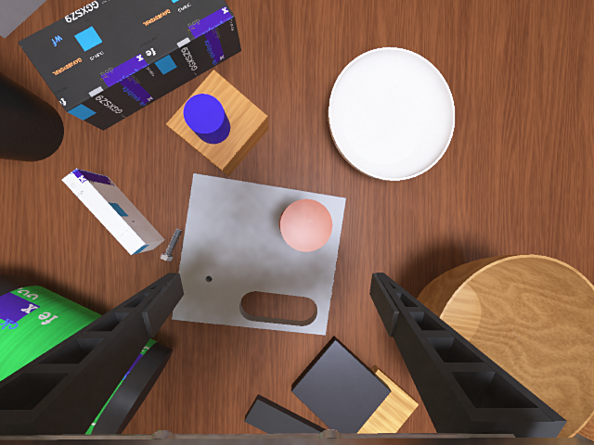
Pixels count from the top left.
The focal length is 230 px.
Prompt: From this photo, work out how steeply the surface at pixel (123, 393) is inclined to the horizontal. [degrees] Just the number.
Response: 33

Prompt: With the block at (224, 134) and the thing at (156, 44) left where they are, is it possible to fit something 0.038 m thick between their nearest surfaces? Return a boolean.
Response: false

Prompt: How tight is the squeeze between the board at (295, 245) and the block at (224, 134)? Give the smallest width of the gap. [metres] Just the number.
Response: 0.004

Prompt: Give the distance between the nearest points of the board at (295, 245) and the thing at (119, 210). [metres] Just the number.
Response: 0.021

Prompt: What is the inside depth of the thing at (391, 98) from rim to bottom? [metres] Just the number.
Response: 0.021

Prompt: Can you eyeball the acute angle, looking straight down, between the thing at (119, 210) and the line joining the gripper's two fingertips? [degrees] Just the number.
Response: 50

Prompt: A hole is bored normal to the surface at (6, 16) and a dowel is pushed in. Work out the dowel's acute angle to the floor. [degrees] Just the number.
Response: 0

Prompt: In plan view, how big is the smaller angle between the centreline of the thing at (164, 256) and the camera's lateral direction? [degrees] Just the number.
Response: 65

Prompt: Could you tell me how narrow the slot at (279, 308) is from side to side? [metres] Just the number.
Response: 0.029

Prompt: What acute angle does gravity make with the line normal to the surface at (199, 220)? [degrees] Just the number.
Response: 0

